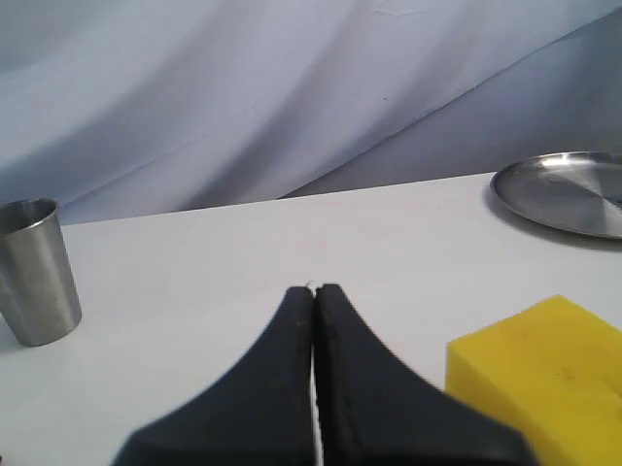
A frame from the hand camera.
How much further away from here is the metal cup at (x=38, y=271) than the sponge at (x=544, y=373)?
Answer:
7.6 inches
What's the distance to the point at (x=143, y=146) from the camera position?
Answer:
31.4 inches
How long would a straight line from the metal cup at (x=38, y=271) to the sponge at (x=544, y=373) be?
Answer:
15.6 inches
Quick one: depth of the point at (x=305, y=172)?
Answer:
35.9 inches
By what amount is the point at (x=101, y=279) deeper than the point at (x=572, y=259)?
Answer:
3.0 inches
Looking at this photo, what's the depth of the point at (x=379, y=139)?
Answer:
35.8 inches
